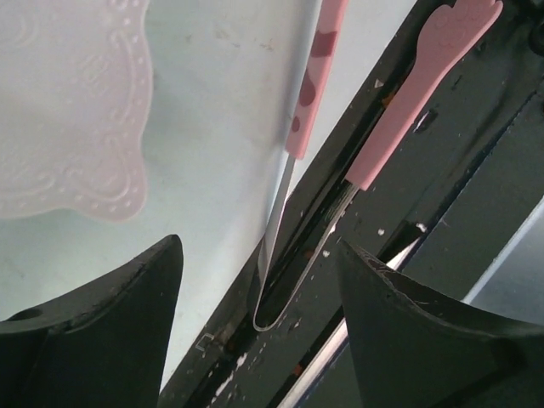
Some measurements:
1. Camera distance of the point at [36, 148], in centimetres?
18.3 centimetres
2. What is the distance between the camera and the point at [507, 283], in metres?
0.271 metres
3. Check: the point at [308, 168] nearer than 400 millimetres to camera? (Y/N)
Y
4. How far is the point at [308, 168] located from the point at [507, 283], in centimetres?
17.8 centimetres
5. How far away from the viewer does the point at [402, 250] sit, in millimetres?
246 millimetres
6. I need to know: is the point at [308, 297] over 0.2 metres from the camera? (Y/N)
Y
